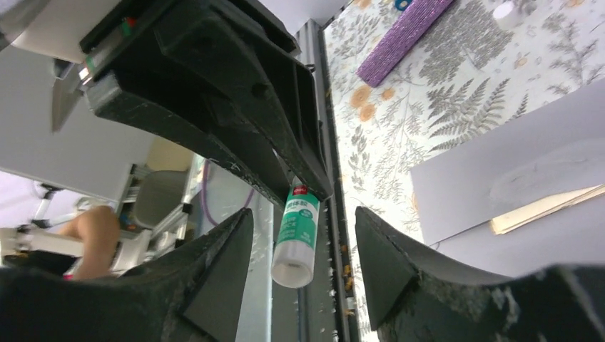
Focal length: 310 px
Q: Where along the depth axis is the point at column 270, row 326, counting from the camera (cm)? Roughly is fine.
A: 43
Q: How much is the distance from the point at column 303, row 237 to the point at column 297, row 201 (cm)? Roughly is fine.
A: 3
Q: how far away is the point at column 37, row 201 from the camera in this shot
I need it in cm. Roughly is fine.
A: 213
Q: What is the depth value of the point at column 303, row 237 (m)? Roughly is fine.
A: 0.15
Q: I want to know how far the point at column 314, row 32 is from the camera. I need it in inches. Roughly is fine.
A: 28
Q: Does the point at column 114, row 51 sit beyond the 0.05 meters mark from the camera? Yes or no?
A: yes
